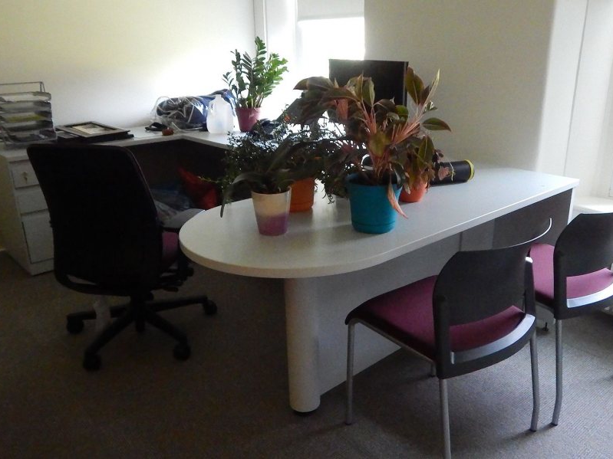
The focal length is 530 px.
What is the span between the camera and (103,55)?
3.95m

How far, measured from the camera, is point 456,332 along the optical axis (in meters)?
1.67

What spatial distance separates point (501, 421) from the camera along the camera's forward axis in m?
2.01

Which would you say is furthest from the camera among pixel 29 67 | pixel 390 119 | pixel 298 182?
pixel 29 67

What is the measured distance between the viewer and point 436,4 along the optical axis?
108 inches

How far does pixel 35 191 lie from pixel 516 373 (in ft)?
9.57

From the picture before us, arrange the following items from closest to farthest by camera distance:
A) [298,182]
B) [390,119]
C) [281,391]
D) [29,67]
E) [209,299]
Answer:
[390,119]
[298,182]
[281,391]
[209,299]
[29,67]

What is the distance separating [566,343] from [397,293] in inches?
45.1

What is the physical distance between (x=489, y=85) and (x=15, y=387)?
8.54ft

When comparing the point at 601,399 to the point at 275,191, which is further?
the point at 601,399

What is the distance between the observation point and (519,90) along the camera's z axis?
2513 millimetres

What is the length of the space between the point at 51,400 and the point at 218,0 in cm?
342

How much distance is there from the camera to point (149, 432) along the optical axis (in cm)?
201

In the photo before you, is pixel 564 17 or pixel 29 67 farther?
pixel 29 67

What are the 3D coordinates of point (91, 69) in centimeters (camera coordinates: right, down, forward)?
(-158, -118, 391)

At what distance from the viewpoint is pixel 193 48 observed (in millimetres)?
4359

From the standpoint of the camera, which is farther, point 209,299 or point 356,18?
point 356,18

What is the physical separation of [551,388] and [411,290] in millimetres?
809

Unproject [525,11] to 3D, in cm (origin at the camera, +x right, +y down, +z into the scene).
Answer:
(100, -99, 241)

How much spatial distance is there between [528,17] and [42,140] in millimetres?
2937

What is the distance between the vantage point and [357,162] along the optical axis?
163 centimetres

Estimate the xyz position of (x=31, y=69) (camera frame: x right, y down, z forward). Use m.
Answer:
(-1.90, -1.11, 3.67)

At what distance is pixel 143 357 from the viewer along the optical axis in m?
2.49
